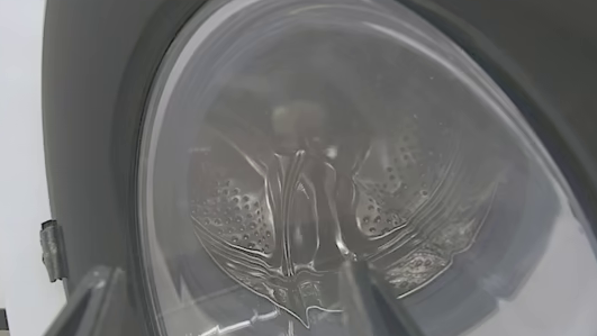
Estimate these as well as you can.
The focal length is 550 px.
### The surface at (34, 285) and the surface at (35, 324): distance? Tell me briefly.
I'd say 3.6 cm.

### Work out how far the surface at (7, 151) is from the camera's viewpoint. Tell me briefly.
I'd estimate 41.6 cm.

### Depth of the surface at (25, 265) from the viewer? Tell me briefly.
43.9 cm, roughly.

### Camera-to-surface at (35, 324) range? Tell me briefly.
I'd say 44.9 cm.

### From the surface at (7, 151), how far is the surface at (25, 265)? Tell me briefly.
Approximately 9.7 cm.

